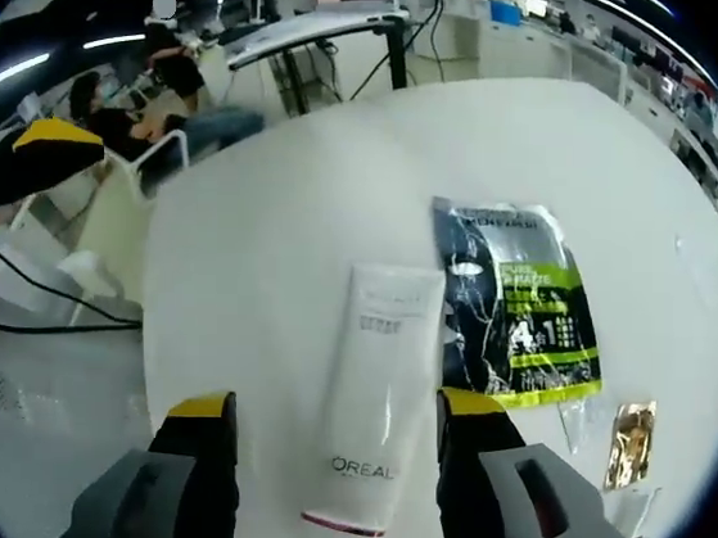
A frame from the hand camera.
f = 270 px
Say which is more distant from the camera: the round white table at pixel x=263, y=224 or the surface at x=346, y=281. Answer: the round white table at pixel x=263, y=224
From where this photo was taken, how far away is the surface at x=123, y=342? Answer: approx. 6.7 inches
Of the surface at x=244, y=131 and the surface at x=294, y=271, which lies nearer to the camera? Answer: the surface at x=294, y=271
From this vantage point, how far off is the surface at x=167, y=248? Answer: approx. 9.0 inches
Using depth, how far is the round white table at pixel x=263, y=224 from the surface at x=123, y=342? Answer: approx. 6.9 inches
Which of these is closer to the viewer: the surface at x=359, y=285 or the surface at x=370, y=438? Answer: the surface at x=370, y=438
